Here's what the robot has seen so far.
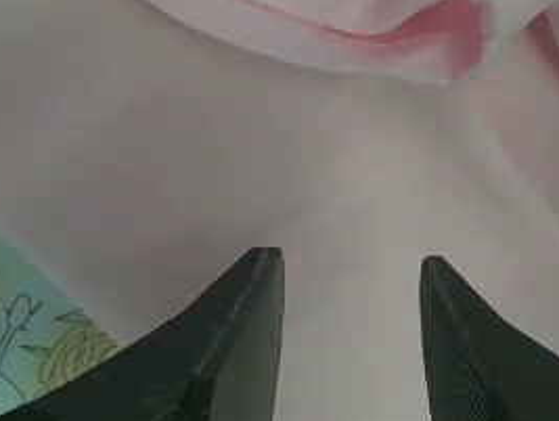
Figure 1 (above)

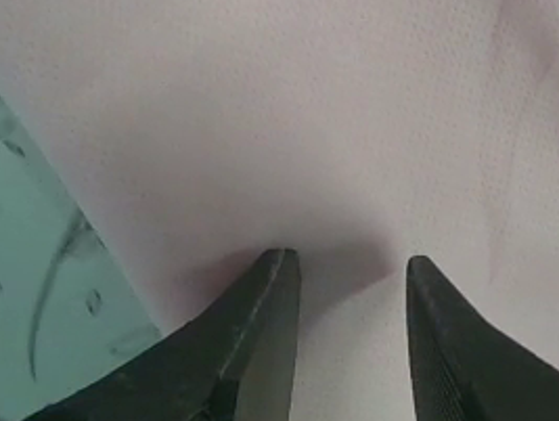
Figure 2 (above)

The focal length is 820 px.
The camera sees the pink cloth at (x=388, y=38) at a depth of 5.7 inches.
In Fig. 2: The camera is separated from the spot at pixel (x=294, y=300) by 5.7 inches.
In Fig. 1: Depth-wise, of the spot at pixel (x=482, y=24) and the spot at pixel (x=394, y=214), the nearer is the spot at pixel (x=482, y=24).
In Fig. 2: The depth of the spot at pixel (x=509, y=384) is 3.3 inches.
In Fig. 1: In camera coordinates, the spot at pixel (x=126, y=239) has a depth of 6.7 inches.
